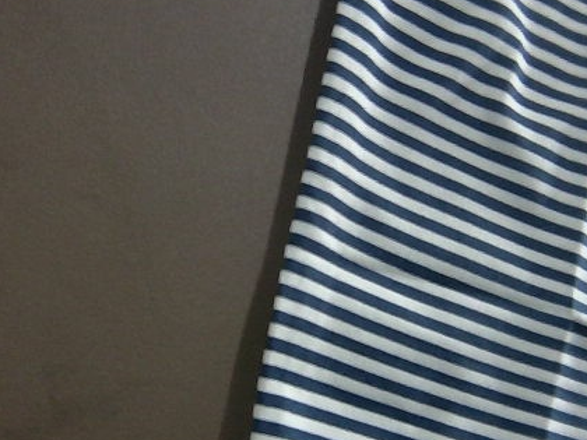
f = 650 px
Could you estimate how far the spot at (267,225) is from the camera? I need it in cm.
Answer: About 16.8 cm from the camera.
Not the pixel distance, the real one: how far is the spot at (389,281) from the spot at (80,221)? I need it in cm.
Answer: Close to 8.3 cm.
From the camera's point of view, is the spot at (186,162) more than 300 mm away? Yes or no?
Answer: No.
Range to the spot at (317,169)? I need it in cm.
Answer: Estimated at 17.2 cm.
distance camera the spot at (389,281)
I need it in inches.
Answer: Depth: 7.0 in.
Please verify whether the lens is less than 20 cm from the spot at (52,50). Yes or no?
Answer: Yes.
